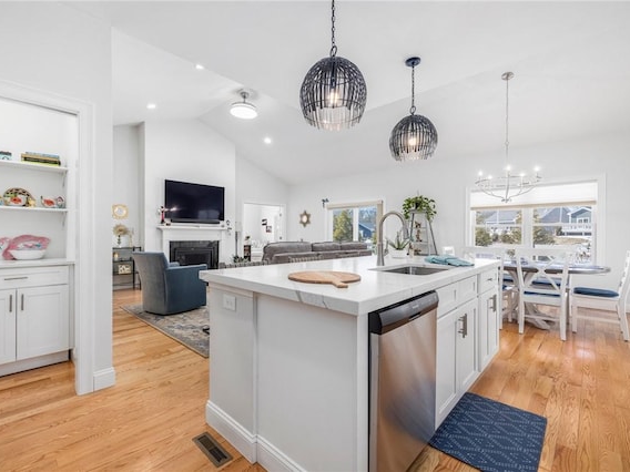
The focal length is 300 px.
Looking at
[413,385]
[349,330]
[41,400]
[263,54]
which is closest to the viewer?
[349,330]

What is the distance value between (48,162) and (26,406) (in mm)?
1904

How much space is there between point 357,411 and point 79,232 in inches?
85.5

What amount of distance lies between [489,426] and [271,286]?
1.62 m

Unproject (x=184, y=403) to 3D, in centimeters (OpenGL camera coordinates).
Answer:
(-87, -112, -200)

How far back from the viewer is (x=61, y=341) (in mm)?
2500

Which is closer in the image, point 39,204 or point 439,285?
point 439,285

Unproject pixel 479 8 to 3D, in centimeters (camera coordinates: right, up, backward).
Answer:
(109, 151, -205)

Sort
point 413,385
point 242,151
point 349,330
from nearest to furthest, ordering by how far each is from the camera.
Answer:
point 349,330 < point 413,385 < point 242,151

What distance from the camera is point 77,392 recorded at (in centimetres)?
209

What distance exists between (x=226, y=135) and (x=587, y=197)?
7049 millimetres

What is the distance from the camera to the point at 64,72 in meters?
2.02

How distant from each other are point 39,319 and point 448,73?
411cm

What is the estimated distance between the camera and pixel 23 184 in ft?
8.59

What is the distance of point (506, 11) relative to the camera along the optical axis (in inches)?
81.8

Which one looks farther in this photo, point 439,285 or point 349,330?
point 439,285

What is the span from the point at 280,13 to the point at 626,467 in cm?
328

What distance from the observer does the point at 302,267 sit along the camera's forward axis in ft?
6.70

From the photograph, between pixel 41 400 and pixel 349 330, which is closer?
pixel 349 330

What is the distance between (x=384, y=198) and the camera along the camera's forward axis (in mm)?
7151

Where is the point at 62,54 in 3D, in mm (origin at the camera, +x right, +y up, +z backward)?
(-1717, 1231, -2013)

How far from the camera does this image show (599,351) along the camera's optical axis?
304 cm

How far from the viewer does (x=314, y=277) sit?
1.46 meters
